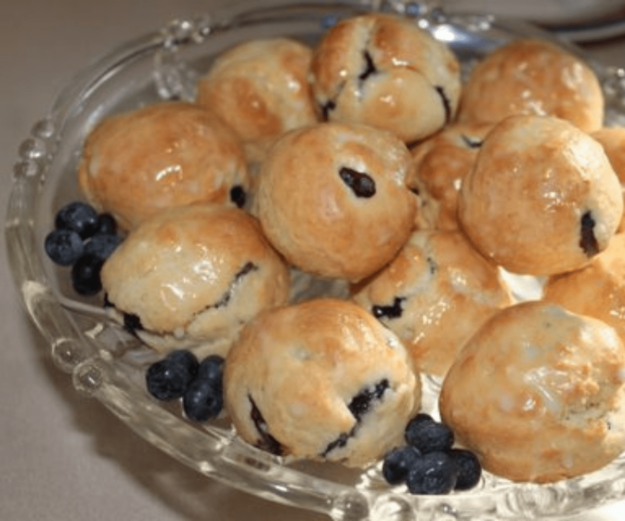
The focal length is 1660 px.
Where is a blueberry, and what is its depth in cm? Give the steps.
Location: (432, 474)
Opposite edges: (405, 483), (457, 465)
Apparent size = √((457 - 405)² + (483 - 465)²) = 55 px
Real size ≈ 1.5 cm
Depth = focal length × real size / apparent size = 1660 × 1.5 / 55 = 45.3 cm
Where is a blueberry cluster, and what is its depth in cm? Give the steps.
Location: (430, 460)
Opposite edges: (391, 450), (480, 473)
Apparent size = √((480 - 391)² + (473 - 450)²) = 92 px
Real size ≈ 2.6 cm
Depth = focal length × real size / apparent size = 1660 × 2.6 / 92 = 46.9 cm
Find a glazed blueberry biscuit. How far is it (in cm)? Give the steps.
Location: (319, 383)
Opposite edges: (225, 366), (419, 401)
Apparent size = √((419 - 225)² + (401 - 366)²) = 197 px
Real size ≈ 5.7 cm
Depth = focal length × real size / apparent size = 1660 × 5.7 / 197 = 48.0 cm
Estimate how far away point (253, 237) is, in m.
0.524
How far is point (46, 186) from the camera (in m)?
0.567
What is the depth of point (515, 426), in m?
0.480
